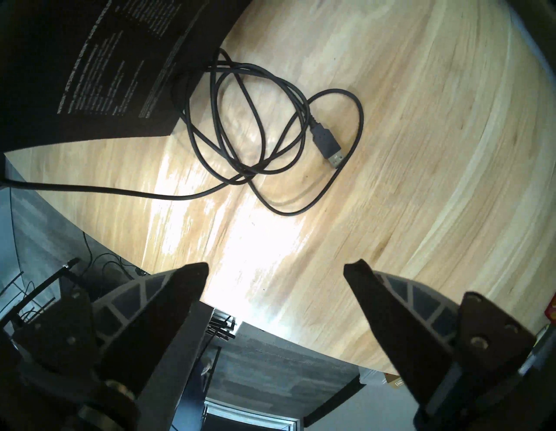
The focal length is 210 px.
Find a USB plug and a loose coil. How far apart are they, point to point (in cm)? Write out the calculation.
USB plug: pixel (328, 144), depth ≈ 17.1 cm
Loose coil: pixel (265, 132), depth ≈ 17.6 cm
Difference across the image ≈ 5.3 cm
Depth difference = 17.6 - 17.1 = 0.5 cm
Straight-line distance = √(difference across the image² + depth difference²) = √(5.3² + 0.5²) = 5.3 cm
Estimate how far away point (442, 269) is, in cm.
21.3
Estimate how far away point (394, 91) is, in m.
0.161
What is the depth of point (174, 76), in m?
0.127
